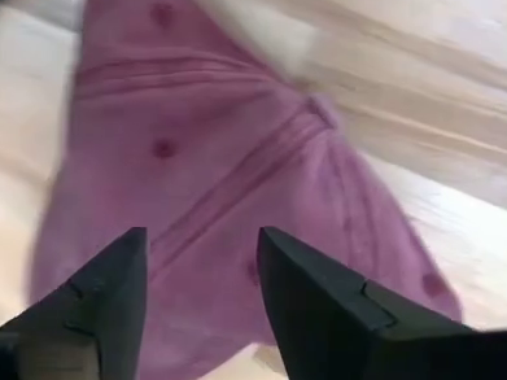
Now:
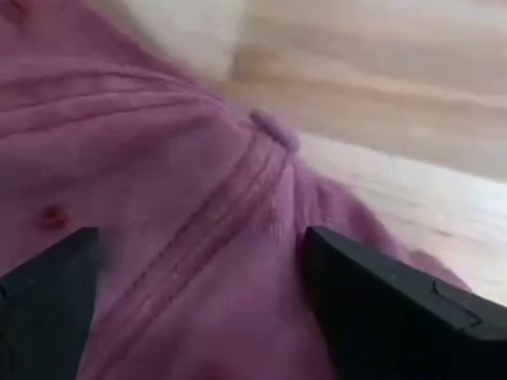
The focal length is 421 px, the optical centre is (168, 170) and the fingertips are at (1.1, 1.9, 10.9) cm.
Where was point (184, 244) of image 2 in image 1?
[242, 172]
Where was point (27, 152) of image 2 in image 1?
[154, 99]
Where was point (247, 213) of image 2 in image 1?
[288, 155]
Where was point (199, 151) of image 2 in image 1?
[260, 111]
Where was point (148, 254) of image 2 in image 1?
[216, 177]
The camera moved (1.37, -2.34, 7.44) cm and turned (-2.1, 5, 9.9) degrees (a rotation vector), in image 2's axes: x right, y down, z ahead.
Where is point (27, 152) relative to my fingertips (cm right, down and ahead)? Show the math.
Match in image 1: (154, 99)
Lens distortion: small
Corrected for the turn = (154, 99) rotated by (2.1, -5, -9.9) degrees = (103, 89)
Shift in x = 103 - 27 = 76 px
Pixels from centre = 103 - 168 = -65 px
Depth = (focal length · move right - pixels from centre · move ahead) / shift = (421 · 1.37 - (-65) · 7.44) / 76 = (576.77 - (-483.6)) / 76 = 1060.37 / 76 = 14.0 cm
Right of the camera = (x - centre x) · depth / focal length = (27 - 168) · 14.0 / 421 = -4.7 cm
Down from the camera = (y - centre y) · depth / focal length = (152 - 170) · 14.0 / 421 = -0.6 cm
From the fingertips = (right, down, depth) - fingertips = (-4.7, -0.6, 14.0) - (1.1, 1.9, 10.9) = (-5.8, -2.5, 3.1) cm
Between the fingers? no
